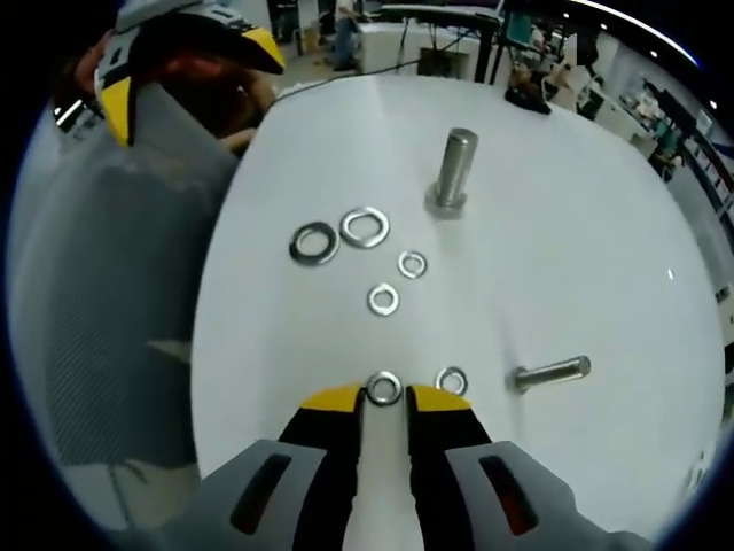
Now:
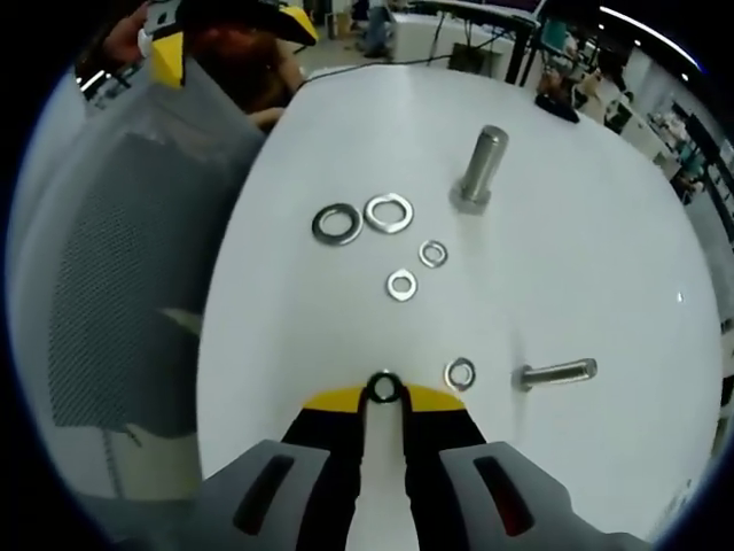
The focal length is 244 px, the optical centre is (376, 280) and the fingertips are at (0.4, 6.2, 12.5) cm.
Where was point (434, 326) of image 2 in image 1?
[420, 337]
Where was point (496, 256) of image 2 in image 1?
[477, 259]
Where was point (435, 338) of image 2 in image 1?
[423, 347]
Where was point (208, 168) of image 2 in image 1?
[185, 196]
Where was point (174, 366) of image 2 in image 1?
[170, 394]
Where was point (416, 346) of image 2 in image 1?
[405, 358]
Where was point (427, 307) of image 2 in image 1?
[412, 318]
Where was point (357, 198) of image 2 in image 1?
[332, 214]
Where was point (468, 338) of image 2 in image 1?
[458, 345]
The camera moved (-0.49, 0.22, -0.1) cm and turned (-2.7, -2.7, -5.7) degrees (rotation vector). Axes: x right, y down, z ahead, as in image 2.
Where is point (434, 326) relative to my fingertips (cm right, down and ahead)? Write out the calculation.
In image 1: (420, 337)
Lens distortion: small
With the camera's turn undone = (420, 337) rotated by (2.7, 2.7, 5.7) degrees = (426, 330)
Shift in x = 426 - 434 = -8 px, too small to triangulate
Estimated depth ~ 13.8 cm
Right of the camera ~ 3.4 cm
Down from the camera ~ 2.7 cm
From the fingertips = (right, down, depth) - fingertips = (3.4, 2.7, 13.8) - (0.4, 6.2, 12.5) = (3.0, -3.5, 1.3) cm
Would closing now pinch that exact spot? no
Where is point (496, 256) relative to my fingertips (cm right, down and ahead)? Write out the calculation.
In image 1: (477, 259)
Lens distortion: small
With the camera's turn undone = (477, 259) rotated by (2.7, 2.7, 5.7) degrees = (493, 258)
Shift in x = 493 - 496 = -3 px, too small to triangulate
Estimated depth ~ 15.6 cm
Right of the camera ~ 8.4 cm
Down from the camera ~ -1.7 cm
From the fingertips = (right, down, depth) - fingertips = (8.4, -1.7, 15.6) - (0.4, 6.2, 12.5) = (8.0, -7.9, 3.1) cm
Would closing now pinch that exact spot? no
